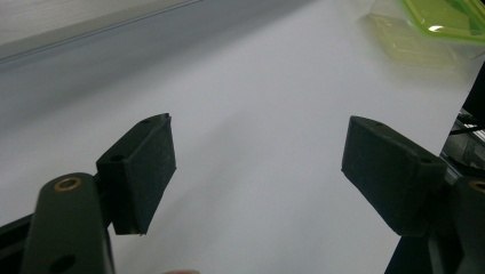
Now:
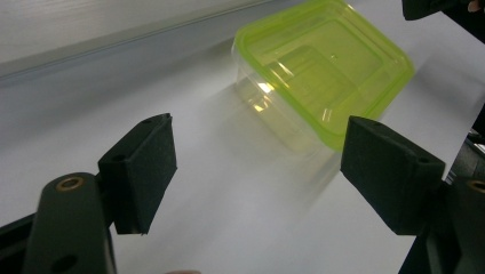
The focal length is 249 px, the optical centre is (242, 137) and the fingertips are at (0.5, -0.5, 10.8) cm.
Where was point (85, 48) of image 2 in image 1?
[76, 32]
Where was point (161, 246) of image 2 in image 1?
[162, 241]
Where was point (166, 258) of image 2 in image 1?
[167, 253]
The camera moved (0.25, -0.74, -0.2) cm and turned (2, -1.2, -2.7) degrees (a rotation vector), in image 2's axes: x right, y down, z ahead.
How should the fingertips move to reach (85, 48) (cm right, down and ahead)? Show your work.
Match in image 1: (76, 32)
Lens distortion: small
Without the rotation = (76, 32) rotated by (-2, 1.2, 2.7) degrees = (90, 36)
Parallax in y = 36 − 48 = -12 px
Pixels from centre = 36 − 137 = -101 px
Depth = (focal length × move down − pixels from centre × move ahead) ÷ parallax = (249 × (-0.74) − (-101) × (-0.2)) ÷ (-12) = (-184.26 − 20.2) ÷ (-12) = -204.46 ÷ (-12) = 17.0 cm
Right of the camera ≈ -10.9 cm
Down from the camera ≈ -6.1 cm
From the fingertips = (right, down, depth) − fingertips = (-10.9, -6.1, 17.0) − (0.5, -0.5, 10.8) = (-11.4, -5.6, 6.2) cm
Would closing now pinch that exact spot? no
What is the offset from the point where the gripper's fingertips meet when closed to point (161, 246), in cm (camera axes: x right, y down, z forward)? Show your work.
Match in image 1: (162, 241)
Lens distortion: small
Without the rotation = (162, 241) rotated by (-2, 1.2, 2.7) degrees = (162, 247)
Parallax in x = 162 − 161 = 1 px, too small to triangulate
Depth by eye ≈ 14.1 cm
Right of the camera = (x − centre x) × depth ÷ focal length = (161 − 242) × 14.1 ÷ 249 = -4.6 cm
Down from the camera = (y − centre y) × depth ÷ focal length = (246 − 137) × 14.1 ÷ 249 = 6.2 cm
From the fingertips = (right, down, depth) − fingertips = (-4.6, 6.2, 14.1) − (0.5, -0.5, 10.8) = (-5.1, 6.7, 3.3) cm
Would closing now pinch that exact spot? no
